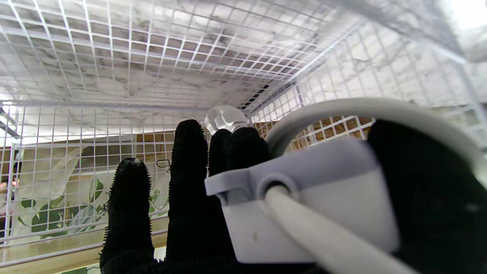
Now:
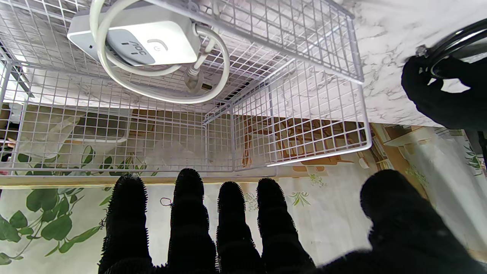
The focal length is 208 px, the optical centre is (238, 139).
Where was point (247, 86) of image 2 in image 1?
[267, 89]
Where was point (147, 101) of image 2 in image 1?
[152, 123]
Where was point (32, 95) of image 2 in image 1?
[19, 137]
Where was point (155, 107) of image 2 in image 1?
[162, 129]
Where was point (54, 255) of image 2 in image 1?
out of view
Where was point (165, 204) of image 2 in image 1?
hidden
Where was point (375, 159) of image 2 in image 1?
hidden
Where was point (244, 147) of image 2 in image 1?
hidden
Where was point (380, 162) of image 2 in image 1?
hidden
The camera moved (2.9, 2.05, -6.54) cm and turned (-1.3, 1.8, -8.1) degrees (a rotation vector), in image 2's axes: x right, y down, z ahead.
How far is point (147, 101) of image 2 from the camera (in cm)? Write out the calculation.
In image 1: (152, 123)
Lens distortion: small
With the camera's turn undone = (152, 123) rotated by (1.3, -1.8, 8.1) degrees = (148, 105)
Parallax in y = 105 - 101 = 4 px, too small to triangulate
Estimated depth: about 45.8 cm
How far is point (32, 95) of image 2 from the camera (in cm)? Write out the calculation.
In image 1: (19, 137)
Lens distortion: small
With the camera's turn undone = (19, 137) rotated by (1.3, -1.8, 8.1) degrees = (7, 100)
Parallax in x = 7 - 32 = -25 px
Pixels from centre = 7 - 238 = -231 px
Depth = (focal length * move right - pixels from centre * move ahead) / parallax = (208 * 2.9 - (-231) * (-6.54)) / (-25) = (603.2 - 1510.74) / (-25) = -907.54 / (-25) = 36.3 cm
